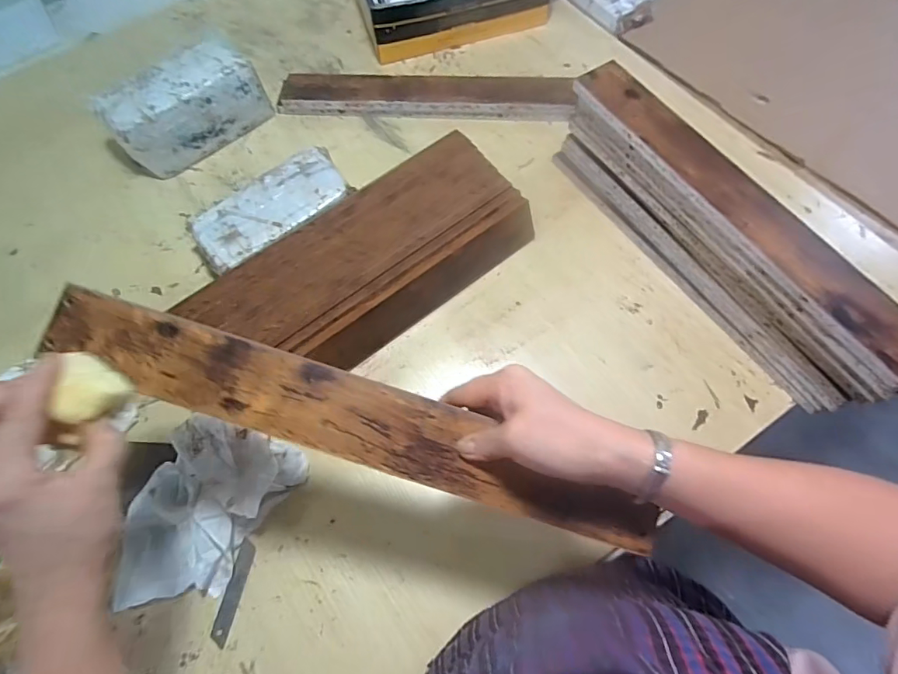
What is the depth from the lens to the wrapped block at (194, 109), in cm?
71.6
